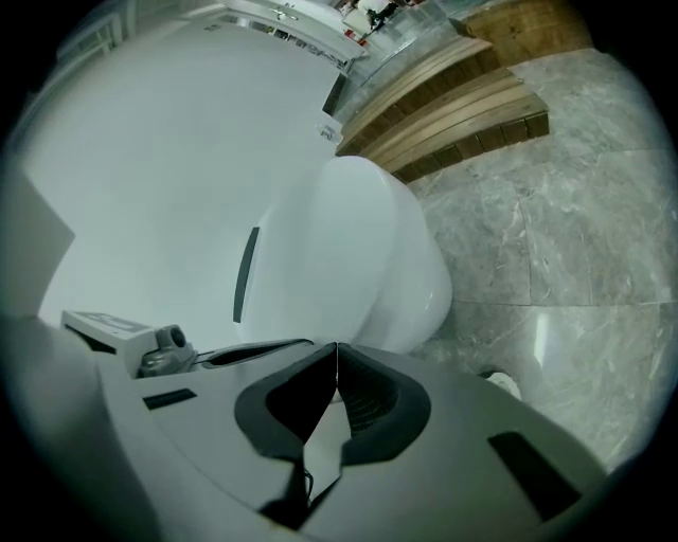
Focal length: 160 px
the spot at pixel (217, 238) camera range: 56.3cm.
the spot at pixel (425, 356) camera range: 44.5cm.
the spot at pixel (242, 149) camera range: 60.7cm.
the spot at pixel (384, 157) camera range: 67.0cm.
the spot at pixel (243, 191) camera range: 62.1cm.
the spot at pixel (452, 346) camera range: 38.7cm.
